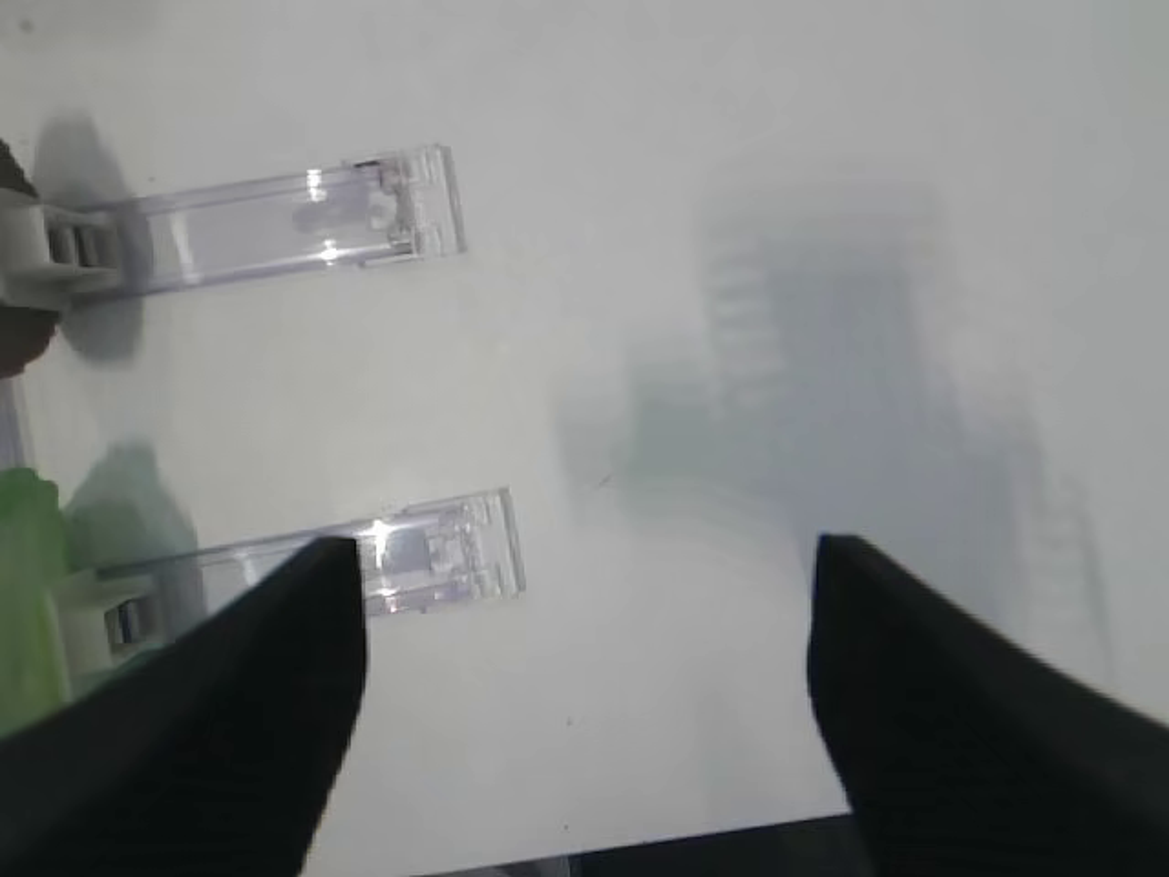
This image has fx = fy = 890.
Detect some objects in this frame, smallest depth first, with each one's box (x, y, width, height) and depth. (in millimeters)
- green object: [0, 468, 68, 268]; 274 mm
- dark brown object: [0, 141, 58, 237]; 285 mm
- clear plastic holder: [88, 144, 378, 154]; 318 mm
- clear plastic holder: [0, 378, 26, 93]; 320 mm
- clear plastic holder: [97, 488, 429, 148]; 322 mm

